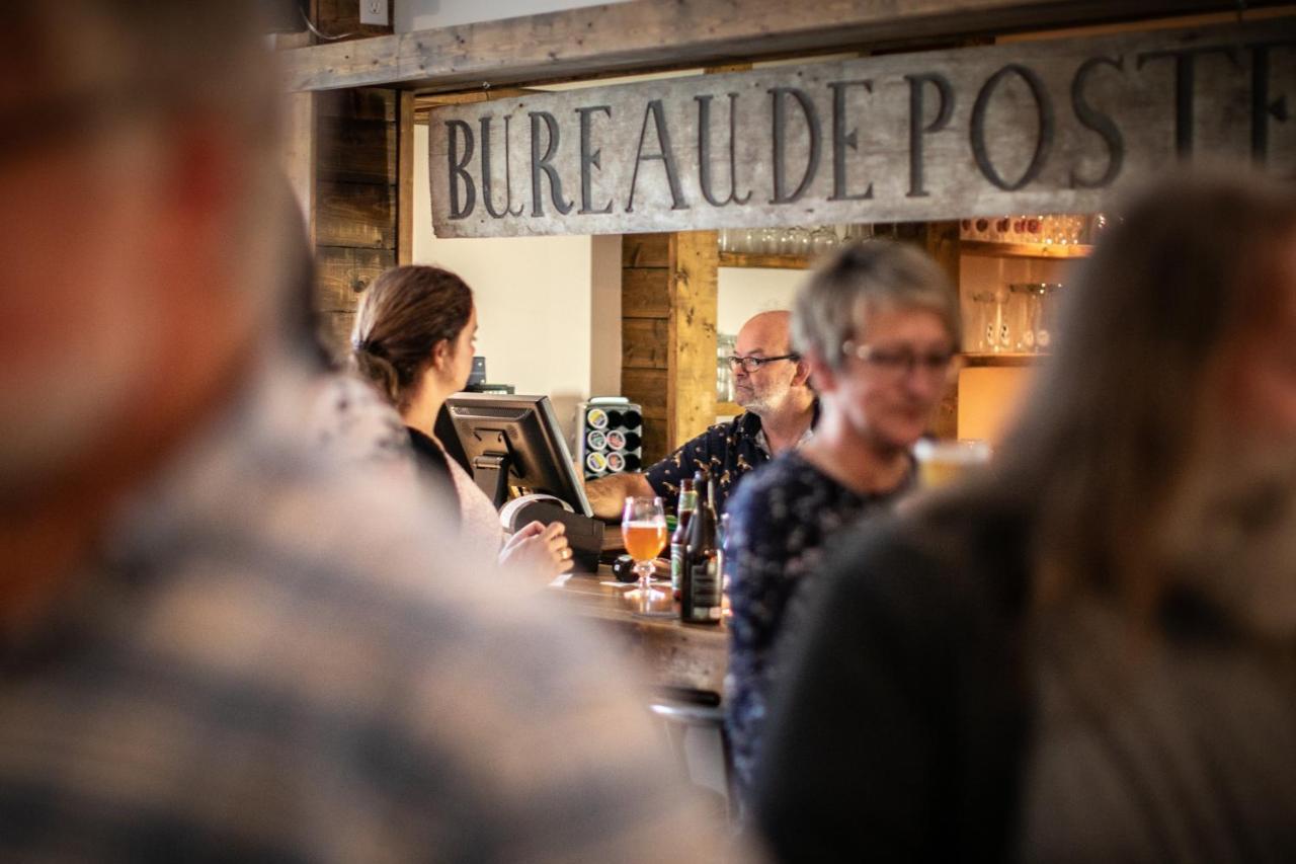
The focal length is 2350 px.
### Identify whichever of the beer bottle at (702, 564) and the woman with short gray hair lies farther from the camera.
beer bottle

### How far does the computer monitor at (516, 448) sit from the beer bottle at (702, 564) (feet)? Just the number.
2.3

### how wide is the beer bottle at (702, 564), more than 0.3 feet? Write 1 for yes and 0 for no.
0

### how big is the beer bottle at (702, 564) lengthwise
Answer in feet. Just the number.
0.7

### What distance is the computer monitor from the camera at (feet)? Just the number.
14.0

